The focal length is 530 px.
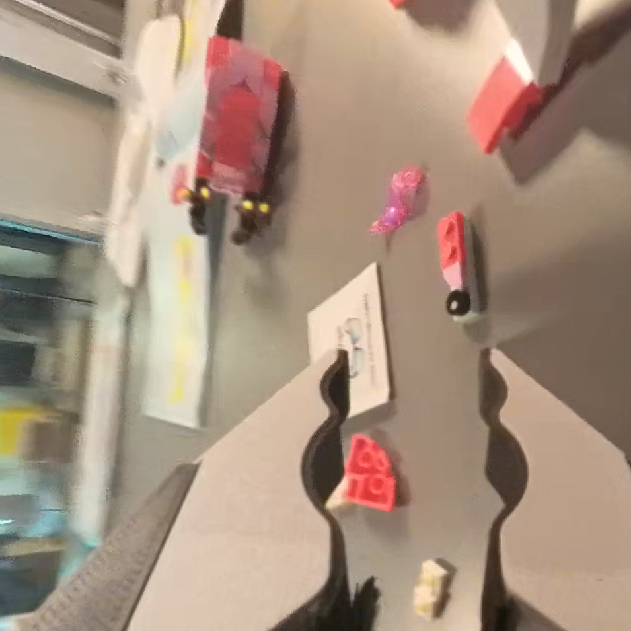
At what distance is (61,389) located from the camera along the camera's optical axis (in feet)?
10.130

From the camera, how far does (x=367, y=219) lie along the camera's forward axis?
219mm

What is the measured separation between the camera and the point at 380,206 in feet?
0.691

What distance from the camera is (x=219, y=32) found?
41.7 centimetres

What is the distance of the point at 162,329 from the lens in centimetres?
43.8

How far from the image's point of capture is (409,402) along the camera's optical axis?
176 millimetres

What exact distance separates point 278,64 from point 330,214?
0.102 meters

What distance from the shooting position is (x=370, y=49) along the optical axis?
0.236m

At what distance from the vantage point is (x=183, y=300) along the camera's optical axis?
399mm

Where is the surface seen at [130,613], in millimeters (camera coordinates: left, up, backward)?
(23, -39, -69)

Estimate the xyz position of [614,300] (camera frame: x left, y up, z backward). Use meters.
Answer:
(-0.071, 0.003, -0.117)

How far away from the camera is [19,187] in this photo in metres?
3.956

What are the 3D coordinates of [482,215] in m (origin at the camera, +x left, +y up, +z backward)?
(-0.052, 0.029, -0.162)
